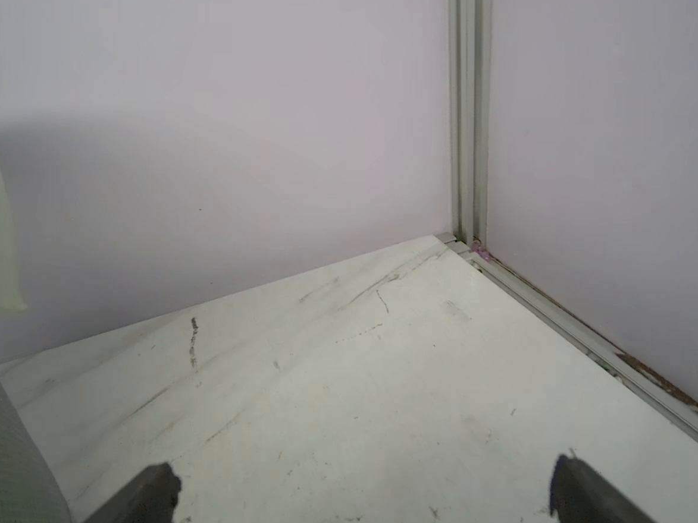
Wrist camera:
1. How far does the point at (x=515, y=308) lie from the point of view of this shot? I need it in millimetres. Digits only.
343
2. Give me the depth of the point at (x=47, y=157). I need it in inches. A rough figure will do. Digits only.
14
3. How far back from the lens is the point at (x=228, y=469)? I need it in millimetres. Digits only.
252
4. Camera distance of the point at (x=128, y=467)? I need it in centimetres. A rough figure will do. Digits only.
26
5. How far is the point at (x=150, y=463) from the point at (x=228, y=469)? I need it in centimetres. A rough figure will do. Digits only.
5
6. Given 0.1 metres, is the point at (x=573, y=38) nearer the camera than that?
no
